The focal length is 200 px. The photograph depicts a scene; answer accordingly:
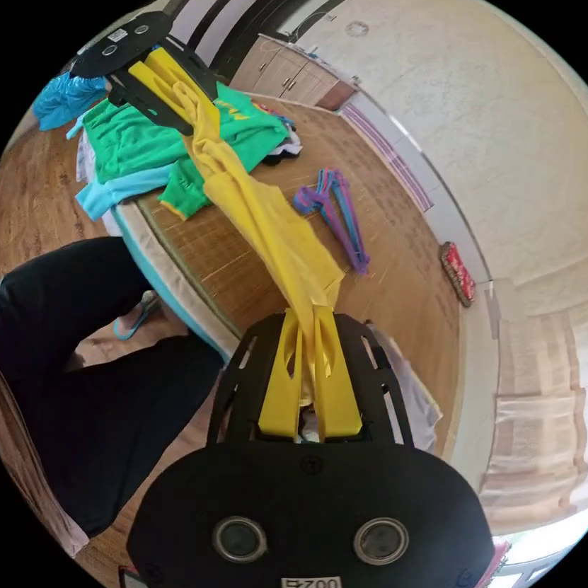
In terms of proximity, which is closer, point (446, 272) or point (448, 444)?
point (448, 444)

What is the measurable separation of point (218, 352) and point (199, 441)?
0.639 metres

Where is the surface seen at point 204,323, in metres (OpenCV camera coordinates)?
(-0.153, 0.047, 0.320)

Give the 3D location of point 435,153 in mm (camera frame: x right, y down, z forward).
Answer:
(1129, -1204, 1150)

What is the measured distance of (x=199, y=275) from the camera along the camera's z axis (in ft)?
1.123

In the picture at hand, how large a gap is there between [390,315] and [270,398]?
26.83 inches

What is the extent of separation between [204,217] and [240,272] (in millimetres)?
145

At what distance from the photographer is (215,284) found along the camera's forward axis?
1.159 feet

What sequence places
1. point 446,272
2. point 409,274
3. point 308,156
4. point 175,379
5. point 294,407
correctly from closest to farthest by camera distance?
point 294,407
point 175,379
point 308,156
point 409,274
point 446,272

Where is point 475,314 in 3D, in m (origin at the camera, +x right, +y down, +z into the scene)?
(1.527, 0.140, 1.236)

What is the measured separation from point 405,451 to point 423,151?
200.3 cm

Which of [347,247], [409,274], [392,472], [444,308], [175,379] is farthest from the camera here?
[444,308]

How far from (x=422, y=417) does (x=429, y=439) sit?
0.062 metres

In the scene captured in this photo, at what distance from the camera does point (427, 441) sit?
0.921 feet

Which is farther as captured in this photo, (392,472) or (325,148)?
(325,148)

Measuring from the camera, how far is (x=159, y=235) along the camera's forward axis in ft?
1.052

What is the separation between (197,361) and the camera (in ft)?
0.958

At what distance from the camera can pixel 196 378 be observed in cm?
27.9

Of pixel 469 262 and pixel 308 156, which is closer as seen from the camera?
pixel 308 156

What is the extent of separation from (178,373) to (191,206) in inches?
12.47

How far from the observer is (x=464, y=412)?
755 millimetres

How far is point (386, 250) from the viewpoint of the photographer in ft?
2.625

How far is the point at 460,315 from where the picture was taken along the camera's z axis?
1237mm
